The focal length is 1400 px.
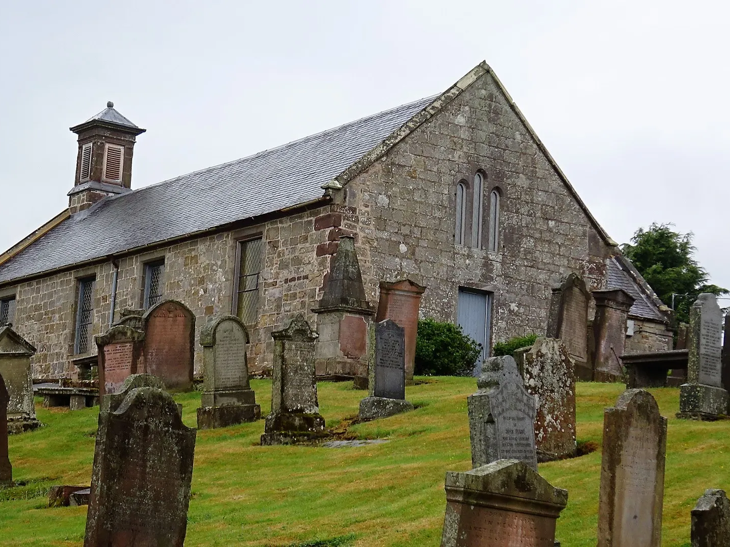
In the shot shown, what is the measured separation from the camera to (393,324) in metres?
22.3

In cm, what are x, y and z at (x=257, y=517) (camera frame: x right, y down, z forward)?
(-115, 263, 1499)

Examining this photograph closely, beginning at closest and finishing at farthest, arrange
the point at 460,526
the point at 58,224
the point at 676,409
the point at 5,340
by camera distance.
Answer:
the point at 460,526, the point at 676,409, the point at 5,340, the point at 58,224

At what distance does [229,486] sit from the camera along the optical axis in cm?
1766

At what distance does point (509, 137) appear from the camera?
34439 mm

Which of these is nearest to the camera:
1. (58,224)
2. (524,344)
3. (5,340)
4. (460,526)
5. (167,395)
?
(460,526)

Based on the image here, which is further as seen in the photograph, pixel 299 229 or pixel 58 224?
pixel 58 224

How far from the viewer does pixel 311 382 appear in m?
21.6

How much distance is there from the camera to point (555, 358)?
16.6 meters

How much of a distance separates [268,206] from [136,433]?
70.5ft

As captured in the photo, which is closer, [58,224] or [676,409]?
[676,409]

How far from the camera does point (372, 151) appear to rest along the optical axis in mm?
31898

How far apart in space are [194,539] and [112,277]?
24.9m

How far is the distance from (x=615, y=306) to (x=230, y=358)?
7.52 m

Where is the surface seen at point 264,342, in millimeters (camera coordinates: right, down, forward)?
(-2327, 1596, 32434)

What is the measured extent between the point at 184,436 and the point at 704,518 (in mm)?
4591

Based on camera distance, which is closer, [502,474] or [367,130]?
[502,474]

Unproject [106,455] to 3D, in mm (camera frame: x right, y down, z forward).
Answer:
(-2251, 1586, 12120)

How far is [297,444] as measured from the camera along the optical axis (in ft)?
67.8

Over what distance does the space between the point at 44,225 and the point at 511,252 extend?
63.7 ft

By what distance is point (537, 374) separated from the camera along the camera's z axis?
1643 centimetres

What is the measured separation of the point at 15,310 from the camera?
140 ft

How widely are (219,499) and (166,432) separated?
4.42 metres
